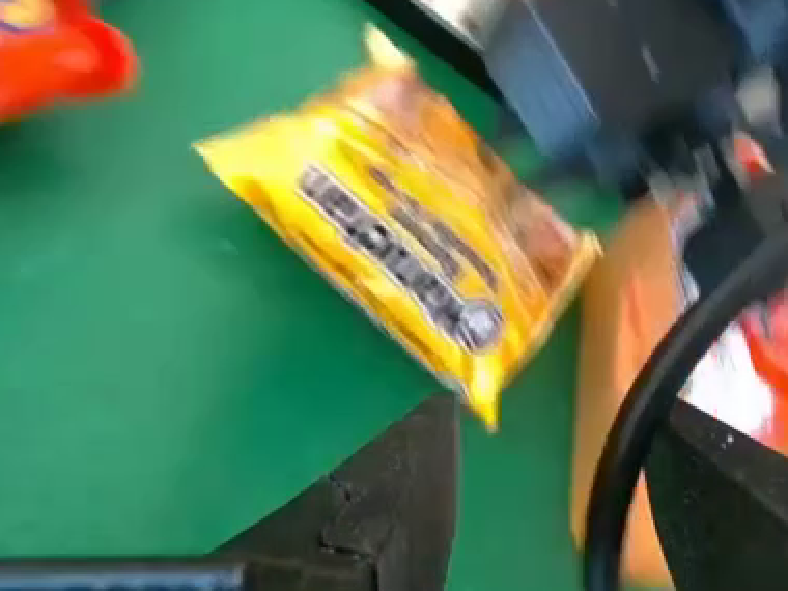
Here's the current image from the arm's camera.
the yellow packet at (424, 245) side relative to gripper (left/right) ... left
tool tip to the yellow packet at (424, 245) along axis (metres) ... 0.143
